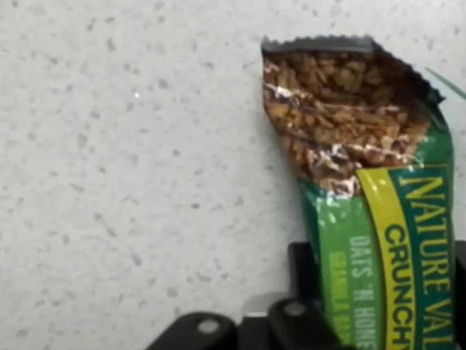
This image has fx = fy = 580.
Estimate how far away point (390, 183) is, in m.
0.147
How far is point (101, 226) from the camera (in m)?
0.172
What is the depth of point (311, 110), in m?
0.153
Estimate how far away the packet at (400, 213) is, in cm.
14.7
